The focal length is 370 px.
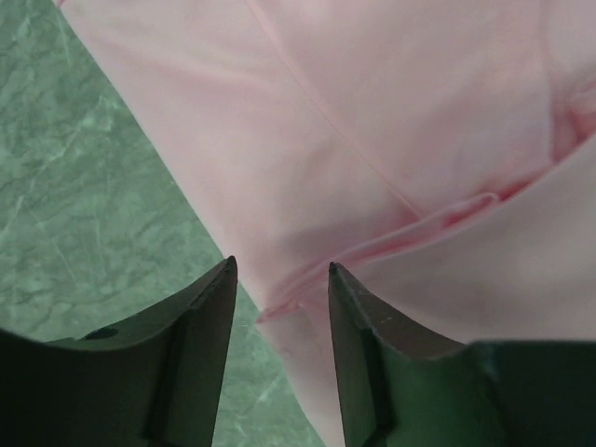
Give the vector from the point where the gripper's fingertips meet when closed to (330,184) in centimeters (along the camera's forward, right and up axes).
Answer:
(3.2, 2.3, 3.8)

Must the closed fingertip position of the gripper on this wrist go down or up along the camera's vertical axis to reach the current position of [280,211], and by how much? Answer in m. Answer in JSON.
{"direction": "up", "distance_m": 0.025}

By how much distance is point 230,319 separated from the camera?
0.137m

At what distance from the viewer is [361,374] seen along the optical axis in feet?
0.249

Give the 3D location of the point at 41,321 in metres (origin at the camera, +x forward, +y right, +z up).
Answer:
(0.245, -0.173, -0.065)

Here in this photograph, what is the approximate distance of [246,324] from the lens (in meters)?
0.206

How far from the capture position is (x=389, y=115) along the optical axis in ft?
0.556

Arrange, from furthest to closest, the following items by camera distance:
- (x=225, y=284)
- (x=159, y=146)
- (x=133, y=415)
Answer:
(x=159, y=146) → (x=225, y=284) → (x=133, y=415)

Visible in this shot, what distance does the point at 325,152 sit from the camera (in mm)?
180

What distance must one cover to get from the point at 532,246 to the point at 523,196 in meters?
0.021

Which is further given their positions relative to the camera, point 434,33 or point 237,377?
point 237,377

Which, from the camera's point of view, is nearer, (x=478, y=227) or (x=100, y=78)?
(x=478, y=227)

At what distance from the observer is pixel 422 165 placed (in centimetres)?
16.9

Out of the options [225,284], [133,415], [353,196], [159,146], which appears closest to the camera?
[133,415]

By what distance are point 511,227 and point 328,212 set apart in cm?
8.2

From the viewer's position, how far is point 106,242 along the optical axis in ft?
0.724

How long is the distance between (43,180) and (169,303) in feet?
0.605

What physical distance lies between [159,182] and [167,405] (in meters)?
0.154

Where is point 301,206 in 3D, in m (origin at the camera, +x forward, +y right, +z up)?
(0.187, 0.002, 0.010)

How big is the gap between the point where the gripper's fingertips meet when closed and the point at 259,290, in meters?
0.055

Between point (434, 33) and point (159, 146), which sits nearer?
point (434, 33)

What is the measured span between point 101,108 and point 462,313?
0.718 feet

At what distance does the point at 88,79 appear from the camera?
20.5cm

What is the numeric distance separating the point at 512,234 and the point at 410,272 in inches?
1.80

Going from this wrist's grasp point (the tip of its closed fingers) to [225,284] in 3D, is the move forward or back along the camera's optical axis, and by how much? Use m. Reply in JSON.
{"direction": "back", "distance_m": 0.022}

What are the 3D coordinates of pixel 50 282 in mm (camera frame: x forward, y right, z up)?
(237, -162, -37)

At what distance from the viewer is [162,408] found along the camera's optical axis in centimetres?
7.1
